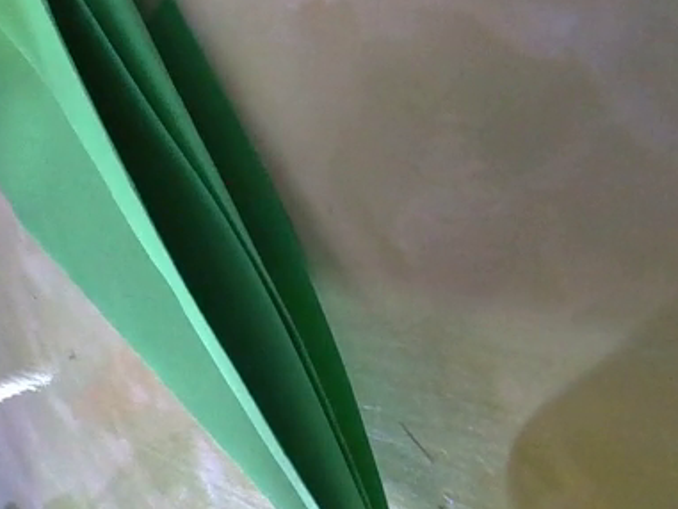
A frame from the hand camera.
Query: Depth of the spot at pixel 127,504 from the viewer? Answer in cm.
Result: 19.4cm
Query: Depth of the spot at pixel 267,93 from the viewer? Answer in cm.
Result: 8.9cm
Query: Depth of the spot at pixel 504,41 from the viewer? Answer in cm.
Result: 6.4cm
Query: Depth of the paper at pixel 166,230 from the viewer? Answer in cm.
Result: 10.3cm
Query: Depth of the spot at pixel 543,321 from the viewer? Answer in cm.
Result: 7.2cm
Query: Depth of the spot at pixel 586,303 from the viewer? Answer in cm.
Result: 6.7cm
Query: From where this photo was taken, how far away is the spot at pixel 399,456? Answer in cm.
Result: 9.6cm
